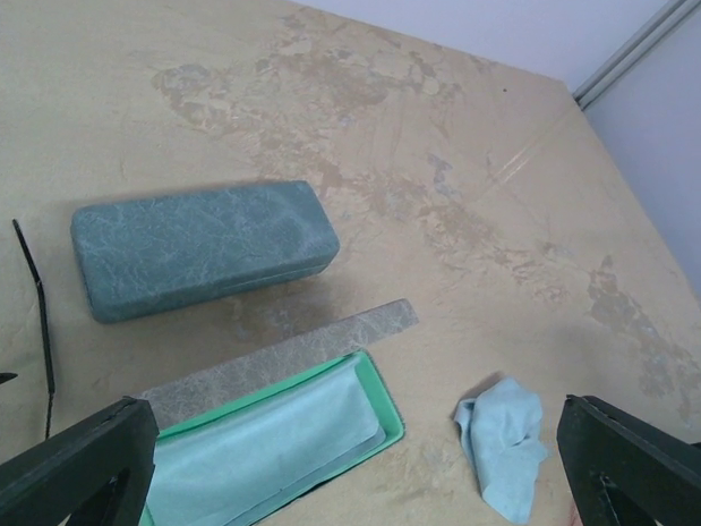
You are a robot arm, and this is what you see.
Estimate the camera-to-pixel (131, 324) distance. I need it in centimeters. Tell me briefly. From the lens, pixel (131, 324) is about 26.4 cm away.
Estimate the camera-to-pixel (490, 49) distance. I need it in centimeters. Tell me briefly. From the lens, pixel (490, 49) is about 66.0 cm away.
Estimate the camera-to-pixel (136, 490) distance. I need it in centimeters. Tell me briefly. From the lens, pixel (136, 490) is about 8.8 cm away.
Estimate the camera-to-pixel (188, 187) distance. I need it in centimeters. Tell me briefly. From the lens, pixel (188, 187) is about 32.9 cm away.
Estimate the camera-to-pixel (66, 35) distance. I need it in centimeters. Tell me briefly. From the lens, pixel (66, 35) is about 34.9 cm away.
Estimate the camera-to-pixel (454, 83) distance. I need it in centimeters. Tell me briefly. From the lens, pixel (454, 83) is about 58.8 cm away.
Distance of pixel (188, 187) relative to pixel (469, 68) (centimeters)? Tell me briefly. The direct distance between pixel (469, 68) and pixel (188, 187) works out to 47.3 cm.
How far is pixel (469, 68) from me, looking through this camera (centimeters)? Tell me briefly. Pixel (469, 68) is at a depth of 62.9 cm.
